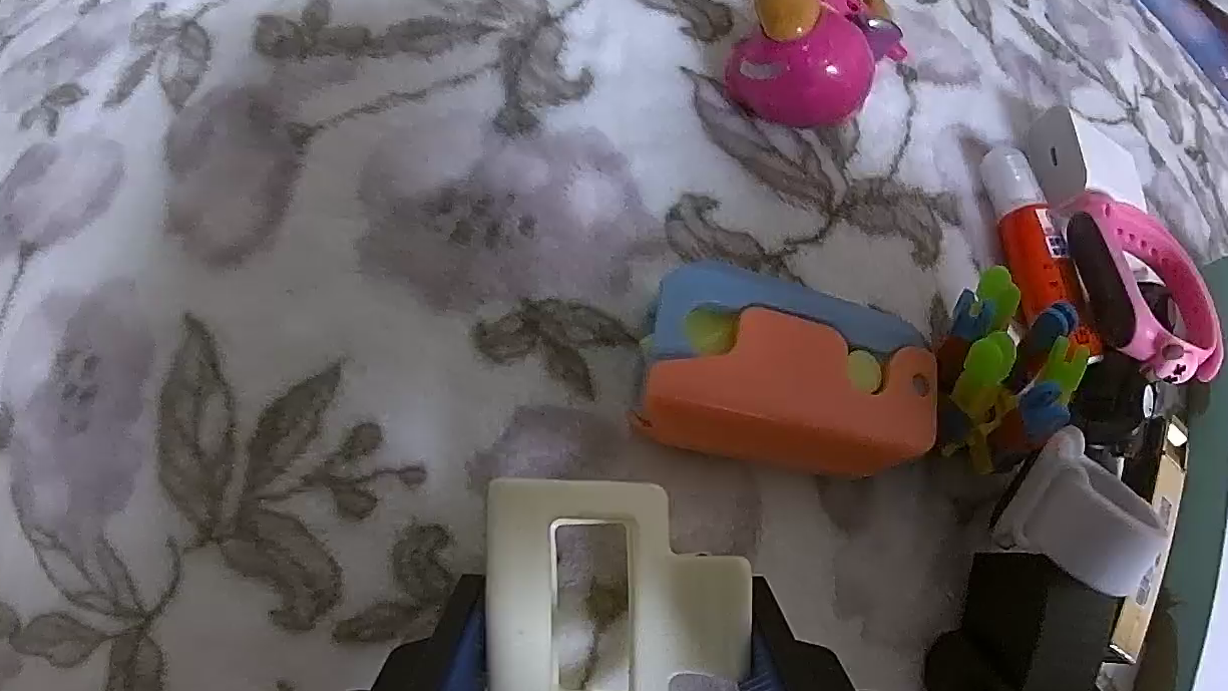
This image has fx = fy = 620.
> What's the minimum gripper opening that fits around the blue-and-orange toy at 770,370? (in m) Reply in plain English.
The physical width of the blue-and-orange toy at 770,370 comes out to 0.041 metres.
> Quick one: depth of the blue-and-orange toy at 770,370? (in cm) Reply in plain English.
From the lens, the blue-and-orange toy at 770,370 is about 12.4 centimetres away.
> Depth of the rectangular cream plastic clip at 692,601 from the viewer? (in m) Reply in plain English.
The z-distance from the camera to the rectangular cream plastic clip at 692,601 is 0.108 metres.
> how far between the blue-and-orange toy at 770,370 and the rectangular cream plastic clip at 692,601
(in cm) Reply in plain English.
The direct distance between the blue-and-orange toy at 770,370 and the rectangular cream plastic clip at 692,601 works out to 5.0 centimetres.
